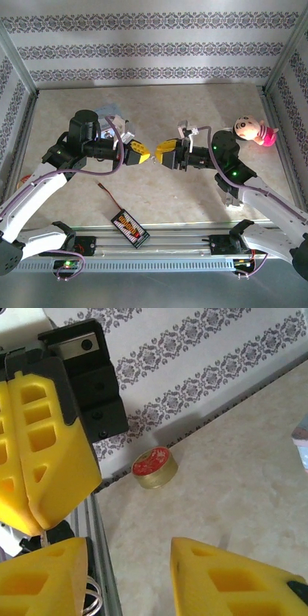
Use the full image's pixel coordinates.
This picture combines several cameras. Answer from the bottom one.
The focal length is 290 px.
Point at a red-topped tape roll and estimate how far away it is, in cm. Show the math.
Position in the image: (154, 467)
Opposite edges: (136, 479), (173, 458)
Span in the image = √((173 − 136)² + (479 − 458)²) = 43 px
Physical span ≈ 9.0 cm
Distance from the camera = focal length × physical span ÷ span in the image = 290 × 9.0 ÷ 43 = 60.7 cm
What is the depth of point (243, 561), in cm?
7.3
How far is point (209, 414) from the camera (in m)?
0.795
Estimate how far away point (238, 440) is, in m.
0.609
